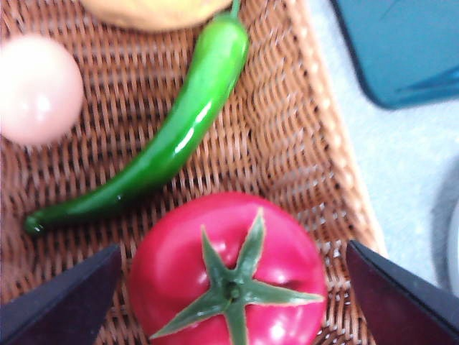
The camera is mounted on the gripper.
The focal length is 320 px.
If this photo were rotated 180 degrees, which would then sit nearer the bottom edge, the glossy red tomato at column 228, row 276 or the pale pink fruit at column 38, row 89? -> the pale pink fruit
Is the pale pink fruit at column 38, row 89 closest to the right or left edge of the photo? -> left
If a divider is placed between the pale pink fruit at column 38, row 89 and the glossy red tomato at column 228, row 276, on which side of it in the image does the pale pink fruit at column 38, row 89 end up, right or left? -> left
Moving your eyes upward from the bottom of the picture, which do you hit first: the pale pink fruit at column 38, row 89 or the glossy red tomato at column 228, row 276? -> the glossy red tomato
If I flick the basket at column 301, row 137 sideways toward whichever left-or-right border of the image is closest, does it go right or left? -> right
